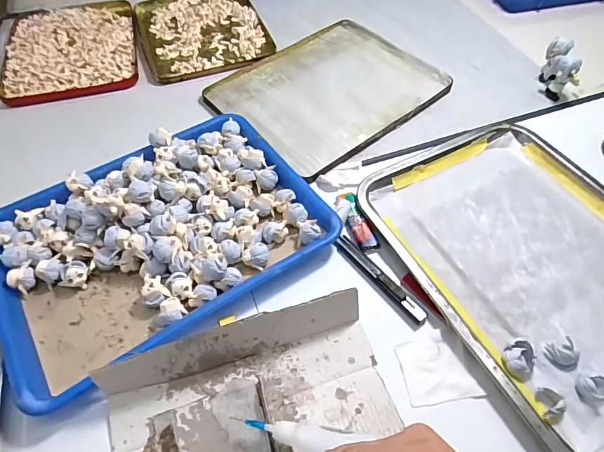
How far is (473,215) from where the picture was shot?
0.463m

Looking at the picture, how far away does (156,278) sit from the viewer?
0.405 m

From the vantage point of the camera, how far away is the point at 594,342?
37.5cm

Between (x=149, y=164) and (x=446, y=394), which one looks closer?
(x=446, y=394)

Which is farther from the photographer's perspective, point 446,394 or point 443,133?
point 443,133

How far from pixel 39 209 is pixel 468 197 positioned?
0.478m

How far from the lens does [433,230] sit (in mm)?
455

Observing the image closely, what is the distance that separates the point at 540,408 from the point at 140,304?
369 mm

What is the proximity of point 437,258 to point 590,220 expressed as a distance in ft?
0.573

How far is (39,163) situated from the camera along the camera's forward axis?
0.533 m

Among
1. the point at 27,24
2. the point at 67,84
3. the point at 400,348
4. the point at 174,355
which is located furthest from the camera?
the point at 27,24

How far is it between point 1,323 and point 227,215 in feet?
0.742

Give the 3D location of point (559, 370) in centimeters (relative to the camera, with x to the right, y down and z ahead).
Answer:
(22.4, 12.6, 36.2)

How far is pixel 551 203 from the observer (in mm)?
466

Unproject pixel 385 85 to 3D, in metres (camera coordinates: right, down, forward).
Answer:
(0.120, -0.202, 0.598)

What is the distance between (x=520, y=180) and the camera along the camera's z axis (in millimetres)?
485

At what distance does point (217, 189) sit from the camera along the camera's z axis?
0.465m

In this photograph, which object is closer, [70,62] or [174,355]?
[174,355]

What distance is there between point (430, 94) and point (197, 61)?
348mm

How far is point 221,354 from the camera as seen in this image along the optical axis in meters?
0.360

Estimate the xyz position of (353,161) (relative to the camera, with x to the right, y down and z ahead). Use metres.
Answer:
(0.064, -0.080, 0.515)

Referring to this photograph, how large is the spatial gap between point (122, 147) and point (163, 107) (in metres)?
0.082

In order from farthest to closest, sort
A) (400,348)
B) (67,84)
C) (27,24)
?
(27,24) > (67,84) > (400,348)
